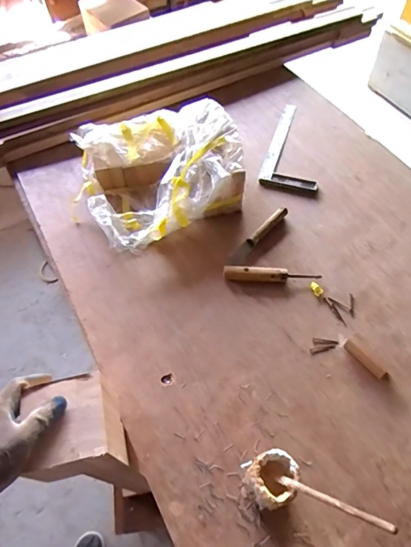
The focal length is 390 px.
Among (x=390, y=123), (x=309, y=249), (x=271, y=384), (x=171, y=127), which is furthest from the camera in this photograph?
(x=390, y=123)

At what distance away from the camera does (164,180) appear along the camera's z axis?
31.63 inches

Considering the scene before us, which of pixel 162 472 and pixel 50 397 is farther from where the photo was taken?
pixel 162 472

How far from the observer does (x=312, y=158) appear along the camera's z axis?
97.2 cm

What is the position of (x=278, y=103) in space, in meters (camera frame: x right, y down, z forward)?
(0.194, -0.453, 1.074)

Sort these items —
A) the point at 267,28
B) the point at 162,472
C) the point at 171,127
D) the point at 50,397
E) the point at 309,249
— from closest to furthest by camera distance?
1. the point at 50,397
2. the point at 162,472
3. the point at 309,249
4. the point at 171,127
5. the point at 267,28

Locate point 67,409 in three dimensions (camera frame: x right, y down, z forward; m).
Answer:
(-0.182, 0.179, 0.507)

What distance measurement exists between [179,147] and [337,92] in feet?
5.371

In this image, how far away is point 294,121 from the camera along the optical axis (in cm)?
103.6

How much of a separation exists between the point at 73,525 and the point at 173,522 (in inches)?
33.52

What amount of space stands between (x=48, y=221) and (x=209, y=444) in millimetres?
603

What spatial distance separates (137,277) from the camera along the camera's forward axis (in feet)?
2.618

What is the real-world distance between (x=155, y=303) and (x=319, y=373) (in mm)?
330

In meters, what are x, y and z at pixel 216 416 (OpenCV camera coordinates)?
(0.019, 0.235, 0.638)

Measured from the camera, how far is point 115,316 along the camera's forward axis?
74.6cm

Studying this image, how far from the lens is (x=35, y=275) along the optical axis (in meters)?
1.795

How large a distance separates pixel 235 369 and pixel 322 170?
1.773 ft

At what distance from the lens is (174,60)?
1.031 meters

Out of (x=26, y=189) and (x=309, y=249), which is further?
(x=26, y=189)

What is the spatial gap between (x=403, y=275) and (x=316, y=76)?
174.5 cm

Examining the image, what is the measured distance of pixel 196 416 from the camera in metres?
0.636

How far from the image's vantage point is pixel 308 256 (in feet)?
2.659

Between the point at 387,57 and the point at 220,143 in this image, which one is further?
the point at 387,57
